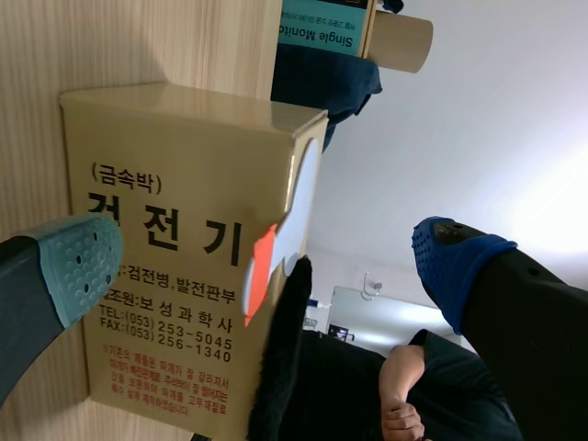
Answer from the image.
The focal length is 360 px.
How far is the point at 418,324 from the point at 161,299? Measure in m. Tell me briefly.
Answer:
The point at 418,324 and the point at 161,299 are 2.629m apart.
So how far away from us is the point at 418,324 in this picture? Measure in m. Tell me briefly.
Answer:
Measured from the camera, the point at 418,324 is 2.533m away.
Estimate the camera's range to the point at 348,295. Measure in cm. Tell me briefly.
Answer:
From the lens, the point at 348,295 is about 252.0cm away.
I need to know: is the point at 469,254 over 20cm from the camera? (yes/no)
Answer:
no
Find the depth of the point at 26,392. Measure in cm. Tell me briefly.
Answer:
Along the camera's viewing axis, the point at 26,392 is 17.1cm out.
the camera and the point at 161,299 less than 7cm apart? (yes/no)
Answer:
no
